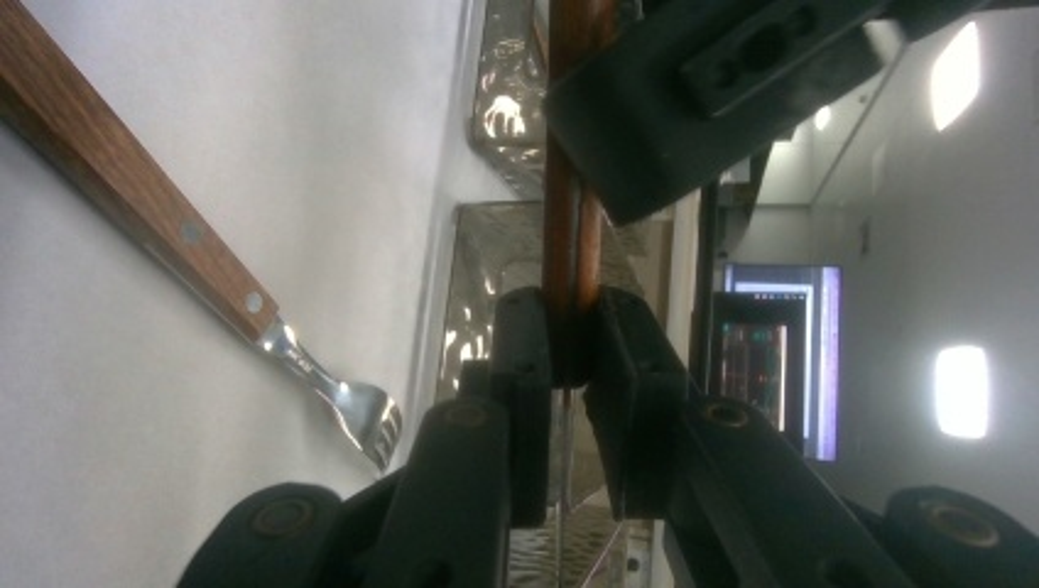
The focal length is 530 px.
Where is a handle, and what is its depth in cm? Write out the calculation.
Location: (55, 111)
Opposite edges: (94, 200), (147, 155)
Apparent span = √((147 - 94)² + (200 - 155)²) = 70 px
Actual span ≈ 1.4 cm
Distance from the camera = focal length × actual span / apparent span = 530 × 1.4 / 70 = 10.6 cm
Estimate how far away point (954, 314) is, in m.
2.738
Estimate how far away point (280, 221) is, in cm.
17.2
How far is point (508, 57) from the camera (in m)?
0.297
